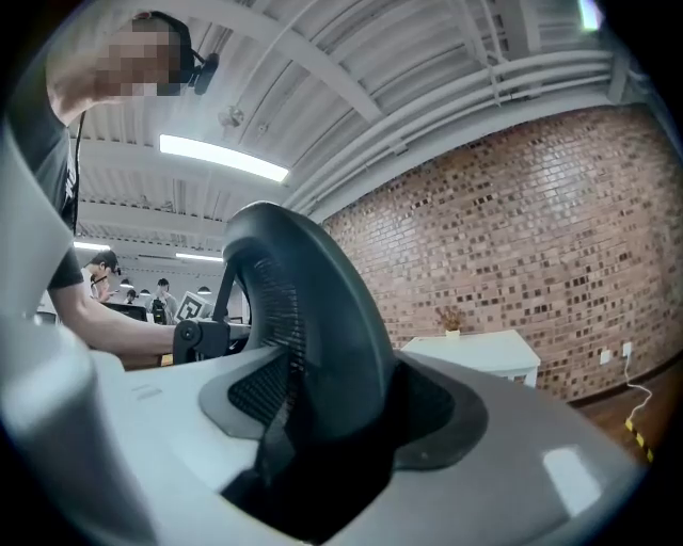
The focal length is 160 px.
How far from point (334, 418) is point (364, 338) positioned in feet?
0.188

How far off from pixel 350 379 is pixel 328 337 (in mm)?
25

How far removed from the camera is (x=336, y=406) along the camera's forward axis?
75 mm

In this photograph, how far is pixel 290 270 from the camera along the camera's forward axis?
0.294 ft

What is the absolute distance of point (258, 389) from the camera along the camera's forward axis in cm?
6.3

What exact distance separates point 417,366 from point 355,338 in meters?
0.035

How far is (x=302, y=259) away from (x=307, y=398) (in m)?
0.086

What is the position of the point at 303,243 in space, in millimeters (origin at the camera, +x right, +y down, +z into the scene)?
(-21, -15, 85)

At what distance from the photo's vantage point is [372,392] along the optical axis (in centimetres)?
6.8

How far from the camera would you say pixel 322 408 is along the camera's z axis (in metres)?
0.079

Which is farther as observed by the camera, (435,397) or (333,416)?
(333,416)

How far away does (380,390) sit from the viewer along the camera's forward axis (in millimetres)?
67

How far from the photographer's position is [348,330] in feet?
0.247

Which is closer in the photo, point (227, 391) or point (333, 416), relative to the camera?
point (227, 391)

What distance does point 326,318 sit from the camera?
80 millimetres

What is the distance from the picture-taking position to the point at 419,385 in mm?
63

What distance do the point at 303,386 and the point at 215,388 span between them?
5.6 cm

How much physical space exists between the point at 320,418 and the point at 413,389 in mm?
60

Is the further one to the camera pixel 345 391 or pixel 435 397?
pixel 345 391

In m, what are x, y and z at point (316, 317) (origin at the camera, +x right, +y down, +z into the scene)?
(-0.013, 0.025, 0.082)

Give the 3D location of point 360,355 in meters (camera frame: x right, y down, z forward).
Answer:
(0.009, 0.041, 0.073)
